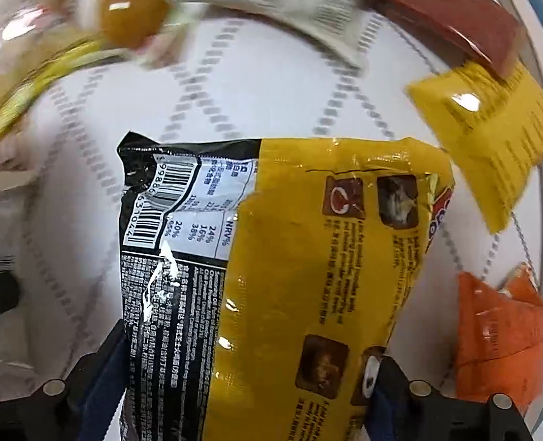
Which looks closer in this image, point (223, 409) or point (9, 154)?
point (223, 409)

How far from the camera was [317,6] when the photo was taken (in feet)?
0.397

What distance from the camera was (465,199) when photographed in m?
0.130

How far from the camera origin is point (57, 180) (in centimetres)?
12.1

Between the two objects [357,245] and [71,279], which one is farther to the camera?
[71,279]

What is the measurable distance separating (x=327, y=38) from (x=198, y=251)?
10.5 cm

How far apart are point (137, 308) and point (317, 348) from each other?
0.168ft

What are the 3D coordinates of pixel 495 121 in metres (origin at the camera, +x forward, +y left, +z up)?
(0.123, -0.114, 0.051)

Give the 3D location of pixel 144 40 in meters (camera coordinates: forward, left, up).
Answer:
(0.120, 0.056, 0.085)

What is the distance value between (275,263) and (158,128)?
0.080 meters

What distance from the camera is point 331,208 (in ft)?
0.266

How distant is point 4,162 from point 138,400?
0.139 m

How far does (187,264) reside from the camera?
8.1 centimetres

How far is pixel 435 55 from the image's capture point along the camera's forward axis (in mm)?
131

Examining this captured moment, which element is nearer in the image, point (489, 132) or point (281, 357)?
point (281, 357)

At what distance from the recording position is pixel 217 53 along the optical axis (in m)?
0.122

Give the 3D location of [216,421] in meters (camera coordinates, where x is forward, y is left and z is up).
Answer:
(0.073, 0.014, -0.055)

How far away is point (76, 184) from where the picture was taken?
0.398ft

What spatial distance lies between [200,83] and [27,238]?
112 millimetres

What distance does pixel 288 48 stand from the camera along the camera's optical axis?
12.3cm
